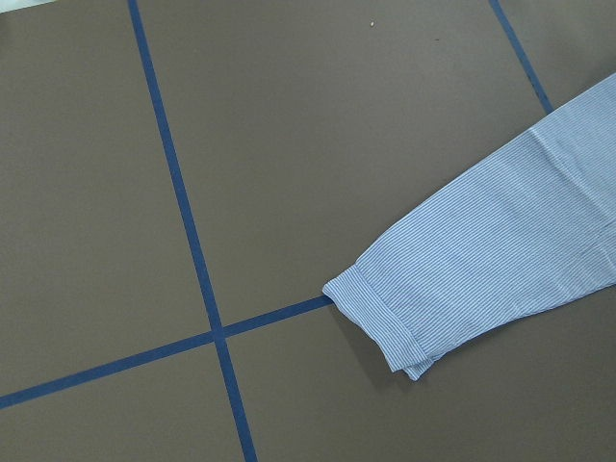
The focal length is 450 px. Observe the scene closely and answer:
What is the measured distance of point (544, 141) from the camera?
1.562 ft

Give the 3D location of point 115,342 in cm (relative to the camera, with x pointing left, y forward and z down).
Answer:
(17.2, 40.0, 9.7)

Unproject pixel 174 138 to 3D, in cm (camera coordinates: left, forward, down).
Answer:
(13.6, 45.4, -9.7)

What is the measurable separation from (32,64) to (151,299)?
0.935 ft

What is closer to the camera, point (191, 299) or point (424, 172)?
point (191, 299)

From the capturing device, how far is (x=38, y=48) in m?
0.472

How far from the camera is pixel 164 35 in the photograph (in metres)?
0.485

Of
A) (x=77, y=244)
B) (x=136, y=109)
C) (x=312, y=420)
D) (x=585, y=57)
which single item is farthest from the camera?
(x=585, y=57)

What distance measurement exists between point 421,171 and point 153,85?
29.3cm

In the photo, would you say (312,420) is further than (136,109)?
No

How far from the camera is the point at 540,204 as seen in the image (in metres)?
0.457

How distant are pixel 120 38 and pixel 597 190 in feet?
1.737

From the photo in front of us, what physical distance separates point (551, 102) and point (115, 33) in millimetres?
482

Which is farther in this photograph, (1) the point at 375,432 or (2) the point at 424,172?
(2) the point at 424,172

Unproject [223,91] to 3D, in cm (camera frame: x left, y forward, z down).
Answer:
(8.9, 47.1, -14.9)

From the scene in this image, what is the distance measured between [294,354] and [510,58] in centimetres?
40.2

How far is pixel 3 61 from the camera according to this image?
46.6cm

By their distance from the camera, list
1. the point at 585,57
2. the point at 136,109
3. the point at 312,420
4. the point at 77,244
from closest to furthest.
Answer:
the point at 312,420
the point at 77,244
the point at 136,109
the point at 585,57

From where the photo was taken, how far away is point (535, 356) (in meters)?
0.418

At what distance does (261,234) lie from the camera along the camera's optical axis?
1.422 feet

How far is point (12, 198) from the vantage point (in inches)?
16.86

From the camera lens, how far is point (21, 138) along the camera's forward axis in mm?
445

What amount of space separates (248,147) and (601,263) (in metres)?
0.371
